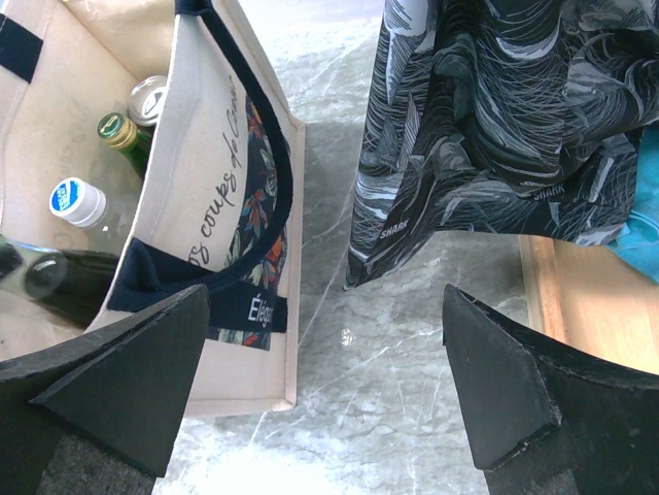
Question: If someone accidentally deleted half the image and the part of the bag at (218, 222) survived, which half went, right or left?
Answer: Right.

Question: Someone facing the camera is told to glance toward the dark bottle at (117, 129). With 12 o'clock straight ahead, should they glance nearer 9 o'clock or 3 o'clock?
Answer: 3 o'clock.

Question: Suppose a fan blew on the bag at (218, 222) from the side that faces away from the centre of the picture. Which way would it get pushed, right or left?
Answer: Right.

